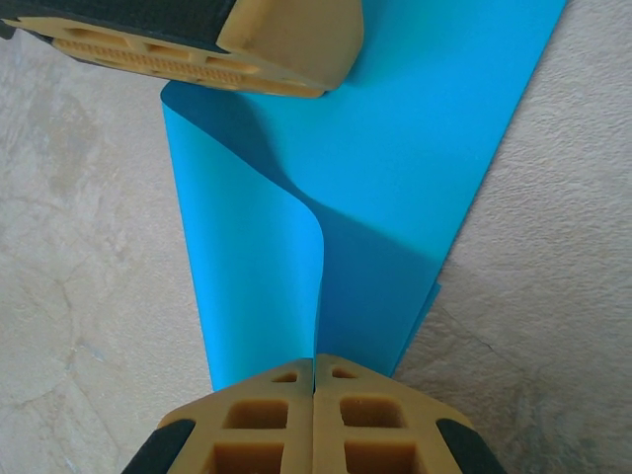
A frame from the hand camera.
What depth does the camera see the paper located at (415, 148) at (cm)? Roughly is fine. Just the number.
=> 9
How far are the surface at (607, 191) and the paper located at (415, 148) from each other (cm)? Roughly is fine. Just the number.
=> 4
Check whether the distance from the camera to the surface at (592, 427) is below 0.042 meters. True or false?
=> false
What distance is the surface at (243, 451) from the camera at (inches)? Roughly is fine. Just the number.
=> 2
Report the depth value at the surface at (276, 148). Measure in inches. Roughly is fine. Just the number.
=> 4
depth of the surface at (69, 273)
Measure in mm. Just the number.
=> 165
